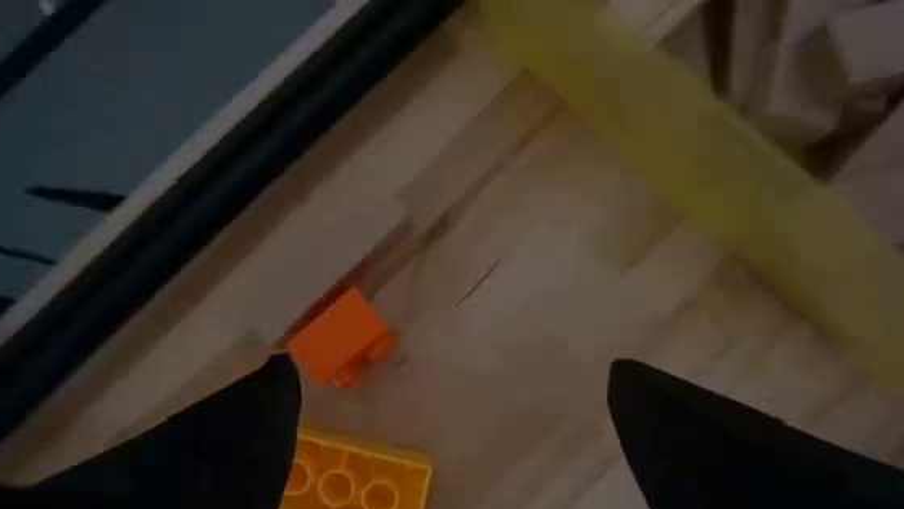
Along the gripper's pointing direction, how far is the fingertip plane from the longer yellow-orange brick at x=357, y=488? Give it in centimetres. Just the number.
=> 5.4
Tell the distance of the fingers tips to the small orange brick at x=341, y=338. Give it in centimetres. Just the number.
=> 8.1
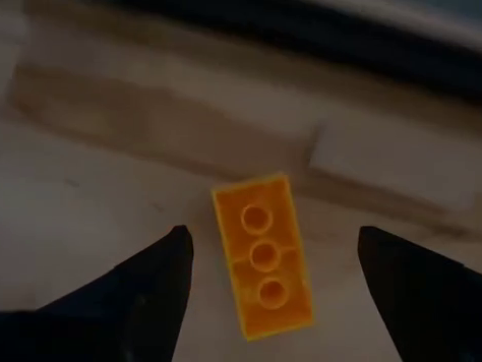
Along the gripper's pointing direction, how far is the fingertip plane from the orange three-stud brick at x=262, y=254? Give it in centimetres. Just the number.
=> 2.6
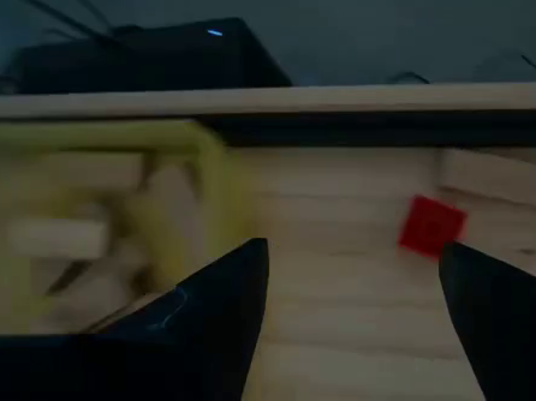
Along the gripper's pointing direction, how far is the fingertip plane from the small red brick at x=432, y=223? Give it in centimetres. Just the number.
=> 11.3
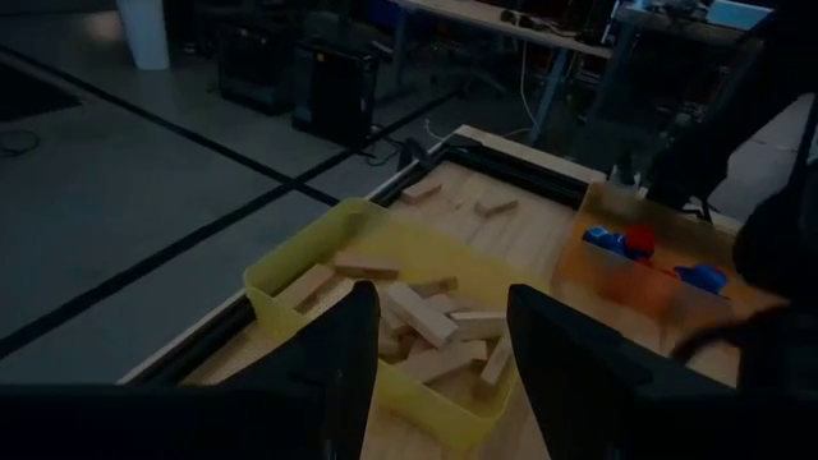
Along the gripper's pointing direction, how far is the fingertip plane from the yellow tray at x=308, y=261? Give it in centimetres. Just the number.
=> 32.9
